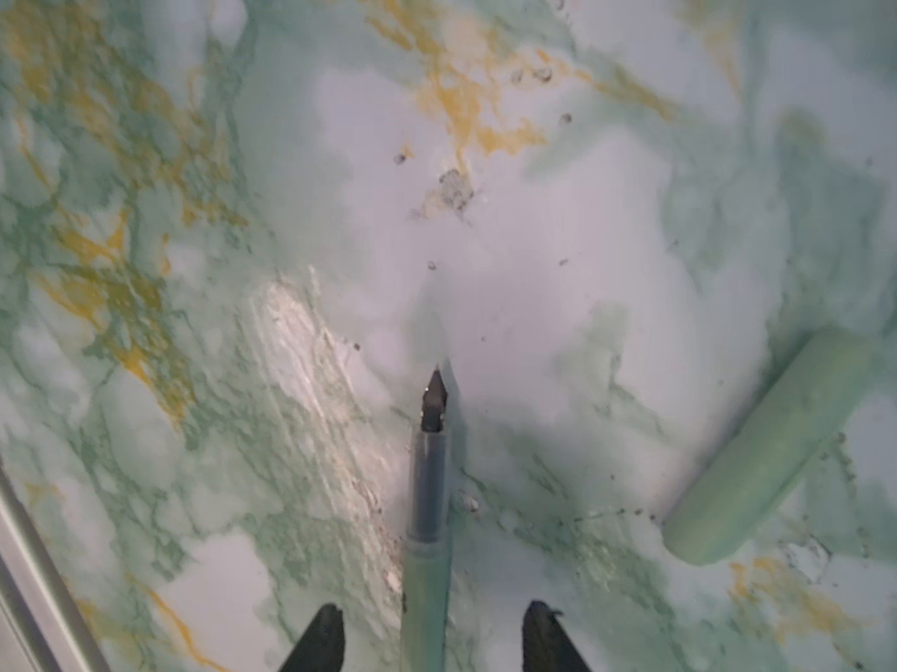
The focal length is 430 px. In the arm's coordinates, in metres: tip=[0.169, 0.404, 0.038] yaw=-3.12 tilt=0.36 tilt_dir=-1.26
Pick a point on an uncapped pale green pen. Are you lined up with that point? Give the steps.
Uncapped pale green pen: at (423, 608)
Spot straight below the gripper: (432, 581)
Gap right in the picture ≈ -0.002 m
Gap up in the picture ≈ -0.007 m
Picture right, in the arm's axes = (cos(yaw), sin(yaw)) = (cos(-3.12), sin(-3.12)) = (-1.000, -0.022)
Picture up, in the arm's axes = (-sin(yaw), cos(yaw)) = (0.022, -1.000)
Move = gap right * picture right + gap up * picture up = -0.002 * (-1.000, -0.022) + (-0.007) * (0.022, -1.000) = (0.002, 0.007) m
New position = tip + move = (0.169, 0.404) + (0.002, 0.007) = (0.171, 0.411) m
Length of the move = sqrt(0.002^2 + 0.007^2) = 0.007 m
Lined up (within 0.02 m)? 0.007 < 0.02, so yes
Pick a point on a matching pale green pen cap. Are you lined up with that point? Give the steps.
Matching pale green pen cap: at (770, 453)
Spot straight below the gripper: (432, 581)
Gap right in the picture ≈ 0.074 m
Gap up in the picture ≈ 0.034 m
Picture right, in the arm's axes = (cos(yaw), sin(yaw)) = (cos(-3.12), sin(-3.12)) = (-1.000, -0.022)
Picture up, in the arm's axes = (-sin(yaw), cos(yaw)) = (0.022, -1.000)
Move = gap right * picture right + gap up * picture up = 0.074 * (-1.000, -0.022) + 0.034 * (0.022, -1.000) = (-0.073, -0.036) m
New position = tip + move = (0.169, 0.404) + (-0.073, -0.036) = (0.096, 0.368) m
Length of the move = sqrt((-0.073)^2 + (-0.036)^2) = 0.081 m
Lined up (within 0.02 m)? 0.081 >= 0.02, so no
